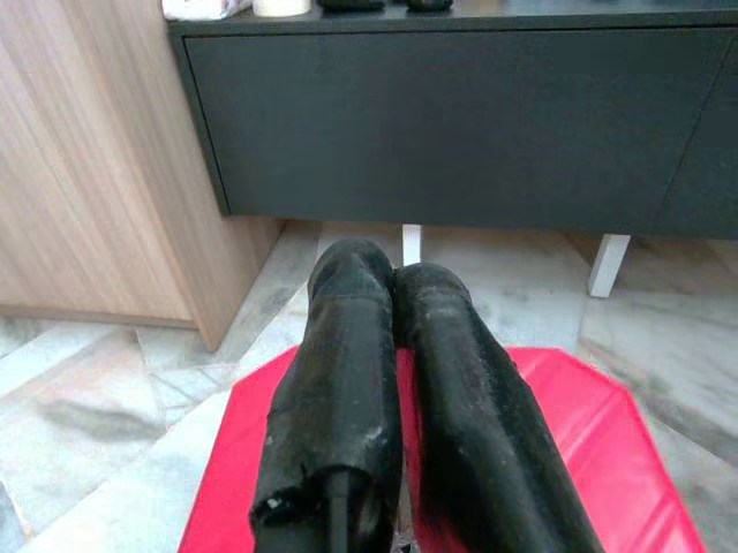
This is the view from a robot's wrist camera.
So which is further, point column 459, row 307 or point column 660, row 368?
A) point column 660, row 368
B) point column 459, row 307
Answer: A) point column 660, row 368
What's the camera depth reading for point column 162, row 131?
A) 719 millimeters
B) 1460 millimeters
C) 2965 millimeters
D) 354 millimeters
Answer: A) 719 millimeters
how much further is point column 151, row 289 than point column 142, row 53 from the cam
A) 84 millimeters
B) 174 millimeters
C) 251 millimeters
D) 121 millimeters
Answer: B) 174 millimeters
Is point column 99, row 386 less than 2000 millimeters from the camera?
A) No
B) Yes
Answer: B) Yes
